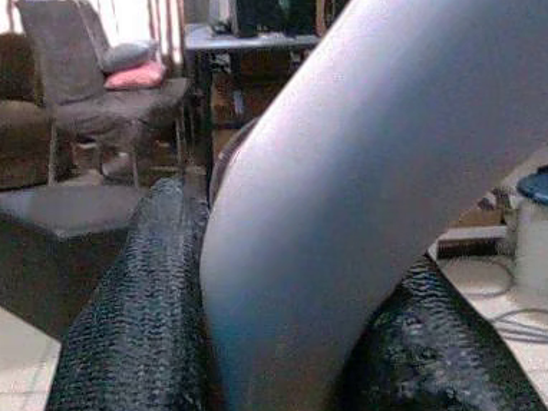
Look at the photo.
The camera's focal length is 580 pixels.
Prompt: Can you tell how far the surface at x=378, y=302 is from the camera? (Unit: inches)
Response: 2.6 inches

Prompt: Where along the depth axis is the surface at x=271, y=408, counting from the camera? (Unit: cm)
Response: 7.1 centimetres

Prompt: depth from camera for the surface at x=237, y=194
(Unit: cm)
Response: 6.7 centimetres

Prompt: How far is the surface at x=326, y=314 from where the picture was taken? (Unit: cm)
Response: 6.5 centimetres

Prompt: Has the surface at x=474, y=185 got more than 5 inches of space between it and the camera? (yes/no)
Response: no

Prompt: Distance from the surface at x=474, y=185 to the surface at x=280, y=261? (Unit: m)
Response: 0.022 metres

